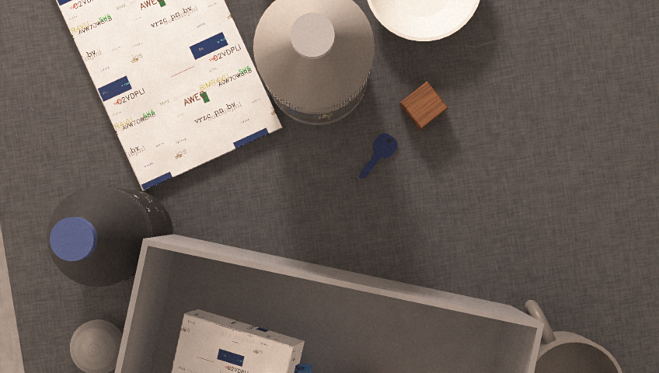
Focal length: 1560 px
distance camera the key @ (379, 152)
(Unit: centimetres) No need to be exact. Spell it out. One hundred thirty-six centimetres.
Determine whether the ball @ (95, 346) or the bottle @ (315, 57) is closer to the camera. The bottle.
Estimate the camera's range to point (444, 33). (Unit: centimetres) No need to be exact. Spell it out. One hundred thirty-three centimetres.
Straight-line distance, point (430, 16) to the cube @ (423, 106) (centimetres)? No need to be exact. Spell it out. Eight centimetres.
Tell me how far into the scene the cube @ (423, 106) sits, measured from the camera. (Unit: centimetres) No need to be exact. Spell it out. One hundred thirty-four centimetres.
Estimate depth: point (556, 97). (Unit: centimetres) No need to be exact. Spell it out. One hundred thirty-seven centimetres.
